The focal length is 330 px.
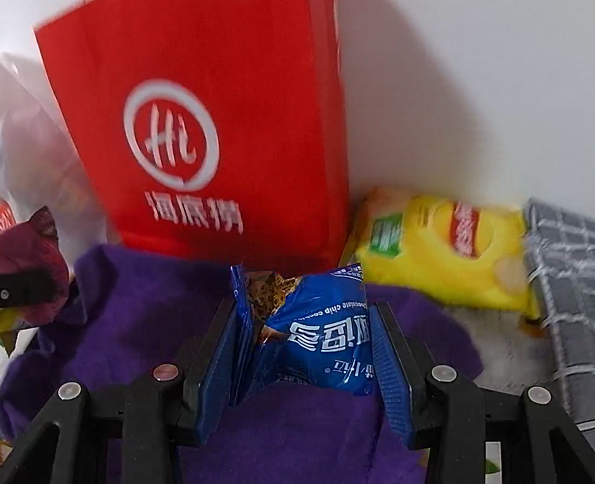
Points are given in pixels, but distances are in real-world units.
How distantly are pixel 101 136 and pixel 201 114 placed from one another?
0.347 ft

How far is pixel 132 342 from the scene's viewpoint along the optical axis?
0.269m

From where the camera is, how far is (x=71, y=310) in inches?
10.82

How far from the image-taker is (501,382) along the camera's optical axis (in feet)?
0.679

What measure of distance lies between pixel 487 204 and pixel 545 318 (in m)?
0.154

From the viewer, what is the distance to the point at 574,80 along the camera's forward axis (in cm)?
19.5

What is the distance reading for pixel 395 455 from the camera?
16.0cm

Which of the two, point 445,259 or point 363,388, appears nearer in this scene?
point 363,388

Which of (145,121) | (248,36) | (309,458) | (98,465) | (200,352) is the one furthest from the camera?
(145,121)

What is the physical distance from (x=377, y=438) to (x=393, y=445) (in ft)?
0.075

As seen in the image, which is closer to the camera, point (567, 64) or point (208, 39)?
point (208, 39)

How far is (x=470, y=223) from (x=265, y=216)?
0.605 feet

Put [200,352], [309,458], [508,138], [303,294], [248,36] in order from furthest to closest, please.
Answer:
[508,138], [309,458], [248,36], [303,294], [200,352]

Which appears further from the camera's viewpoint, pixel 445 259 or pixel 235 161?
pixel 445 259

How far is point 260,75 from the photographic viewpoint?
0.542 feet

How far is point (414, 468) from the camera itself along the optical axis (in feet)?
0.485

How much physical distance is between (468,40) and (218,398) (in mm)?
289

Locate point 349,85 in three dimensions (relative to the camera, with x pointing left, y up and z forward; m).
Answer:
(-0.045, 0.135, 0.264)

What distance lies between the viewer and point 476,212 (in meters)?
0.282

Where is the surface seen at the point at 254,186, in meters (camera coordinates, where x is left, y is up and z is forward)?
(0.029, 0.037, 0.221)

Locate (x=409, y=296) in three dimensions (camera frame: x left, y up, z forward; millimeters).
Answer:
(-85, -42, 242)

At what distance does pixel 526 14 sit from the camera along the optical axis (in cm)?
17.3

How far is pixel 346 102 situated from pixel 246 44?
0.143 m
